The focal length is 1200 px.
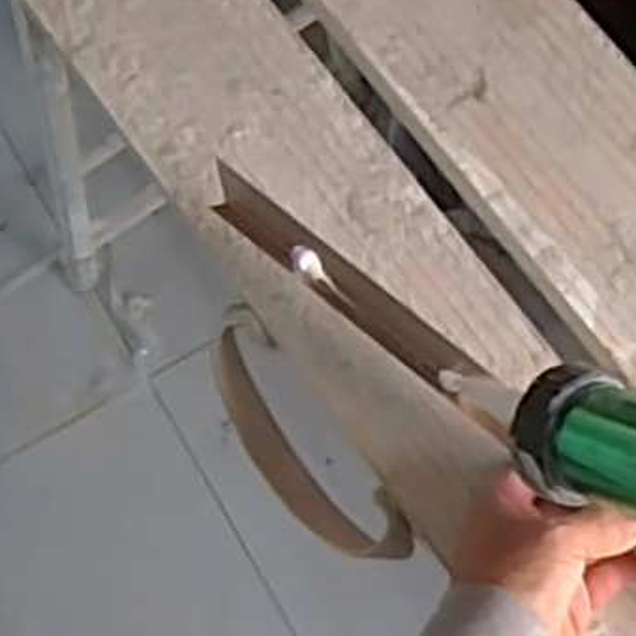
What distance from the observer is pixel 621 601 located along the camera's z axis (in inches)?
24.44

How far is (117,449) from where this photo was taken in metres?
1.389

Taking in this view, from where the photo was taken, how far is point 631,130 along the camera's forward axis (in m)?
0.702

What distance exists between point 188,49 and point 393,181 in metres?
0.151

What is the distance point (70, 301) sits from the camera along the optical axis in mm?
1415

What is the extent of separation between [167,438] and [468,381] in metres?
0.803

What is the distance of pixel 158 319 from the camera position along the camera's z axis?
4.647ft

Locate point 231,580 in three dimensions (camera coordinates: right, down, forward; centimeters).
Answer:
(-10.0, 30.2, 135.7)

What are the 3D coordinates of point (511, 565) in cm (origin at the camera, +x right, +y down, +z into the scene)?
(8.9, 11.4, 54.3)

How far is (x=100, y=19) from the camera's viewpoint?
2.452ft

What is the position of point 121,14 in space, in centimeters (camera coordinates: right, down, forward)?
(-12.0, -18.3, 74.9)

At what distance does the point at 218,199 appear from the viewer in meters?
0.693

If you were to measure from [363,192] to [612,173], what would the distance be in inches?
5.57

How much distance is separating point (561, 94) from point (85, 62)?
284mm

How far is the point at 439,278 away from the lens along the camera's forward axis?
2.242 feet

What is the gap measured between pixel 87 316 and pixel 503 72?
2.642 feet

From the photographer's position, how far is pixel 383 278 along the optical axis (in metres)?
0.686

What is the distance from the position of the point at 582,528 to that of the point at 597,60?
0.958ft
